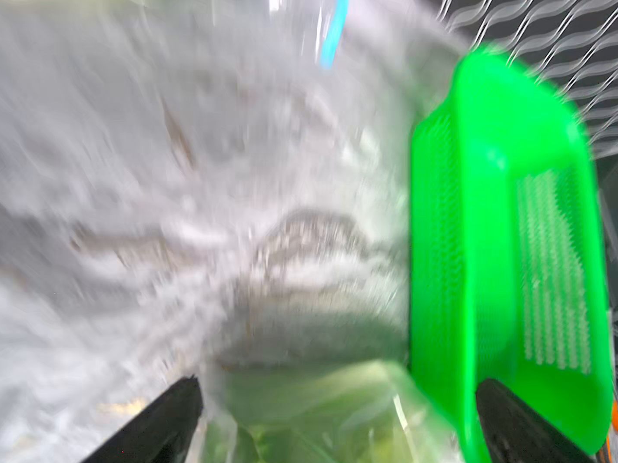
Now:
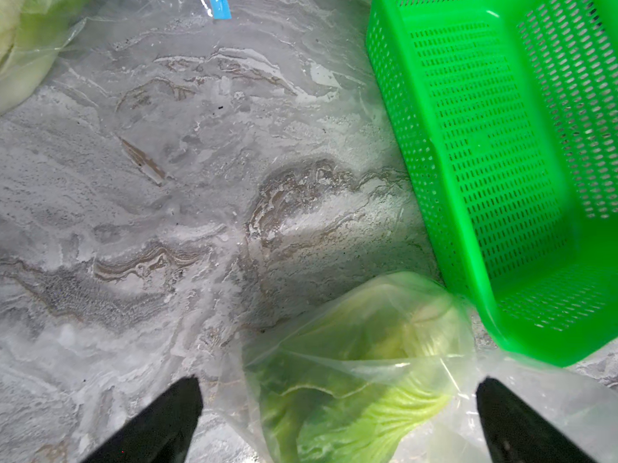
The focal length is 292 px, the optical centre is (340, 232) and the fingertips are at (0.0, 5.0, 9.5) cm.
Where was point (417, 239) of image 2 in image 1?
[399, 326]
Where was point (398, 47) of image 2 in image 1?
[460, 163]
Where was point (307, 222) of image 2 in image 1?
[312, 272]
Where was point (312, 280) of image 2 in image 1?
[298, 333]
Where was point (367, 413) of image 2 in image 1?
out of view
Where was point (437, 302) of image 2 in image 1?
[424, 409]
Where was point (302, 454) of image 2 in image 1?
out of view
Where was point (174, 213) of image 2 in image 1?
[189, 208]
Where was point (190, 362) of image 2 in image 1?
[138, 382]
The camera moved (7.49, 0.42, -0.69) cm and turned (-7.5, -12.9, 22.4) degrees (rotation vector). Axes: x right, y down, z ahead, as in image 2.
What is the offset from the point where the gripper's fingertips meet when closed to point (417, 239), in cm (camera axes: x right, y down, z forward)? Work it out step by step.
In image 1: (399, 326)
Lens distortion: small
With the camera's turn undone = (399, 326) rotated by (7.5, 12.9, -22.4) degrees = (494, 248)
Parallax in x = 494 - 417 = 77 px
Pixels from centre = 494 - 340 = 154 px
Depth = (focal length * move right - pixels from centre * move ahead) / parallax = (292 * 7.49 - 154 * (-0.69)) / 77 = (2187.08 - (-106.26)) / 77 = 2293.34 / 77 = 29.8 cm
Right of the camera = (x - centre x) * depth / focal length = (417 - 340) * 29.8 / 292 = 7.9 cm
Down from the camera = (y - centre y) * depth / focal length = (239 - 232) * 29.8 / 292 = 0.7 cm
Offset = (right, down, depth) - fingertips = (7.9, 0.7, 29.8) - (0.0, 5.0, 9.5) = (7.9, -4.3, 20.3) cm
Between the fingers? no
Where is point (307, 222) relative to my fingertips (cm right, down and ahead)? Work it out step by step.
In image 1: (312, 272)
Lens distortion: small
With the camera's turn undone = (312, 272) rotated by (7.5, 12.9, -22.4) degrees = (386, 229)
Parallax in x = 386 - 307 = 79 px
Pixels from centre = 386 - 340 = 46 px
Depth = (focal length * move right - pixels from centre * move ahead) / parallax = (292 * 7.49 - 46 * (-0.69)) / 79 = (2187.08 - (-31.74)) / 79 = 2218.82 / 79 = 28.1 cm
Right of the camera = (x - centre x) * depth / focal length = (307 - 340) * 28.1 / 292 = -3.2 cm
Down from the camera = (y - centre y) * depth / focal length = (222 - 232) * 28.1 / 292 = -1.0 cm
Offset = (right, down, depth) - fingertips = (-3.2, -1.0, 28.1) - (0.0, 5.0, 9.5) = (-3.2, -6.0, 18.6) cm
Between the fingers? no
